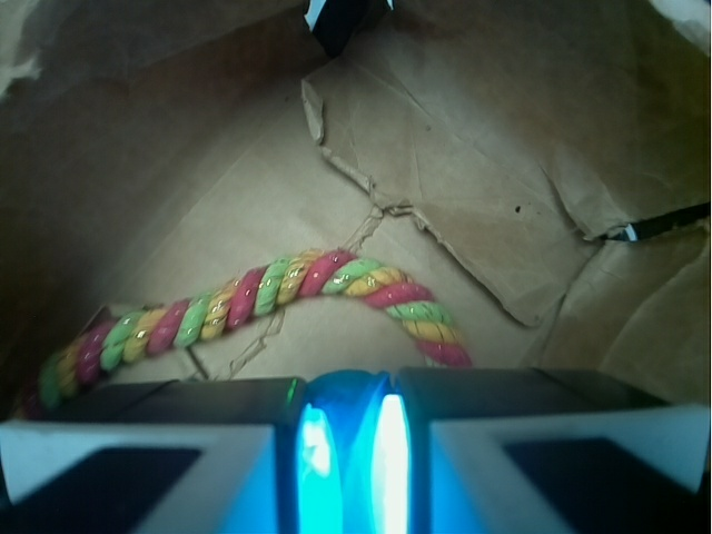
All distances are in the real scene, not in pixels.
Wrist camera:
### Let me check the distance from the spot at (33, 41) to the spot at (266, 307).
Approx. 11.0 centimeters.

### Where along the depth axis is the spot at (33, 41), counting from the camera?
Approx. 9.0 centimeters.

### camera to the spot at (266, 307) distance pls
Approx. 14.4 centimeters.

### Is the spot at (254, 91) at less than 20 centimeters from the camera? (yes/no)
Yes.

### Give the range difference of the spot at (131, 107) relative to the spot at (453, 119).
Approx. -3.6 centimeters.

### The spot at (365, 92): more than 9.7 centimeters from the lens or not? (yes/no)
Yes.

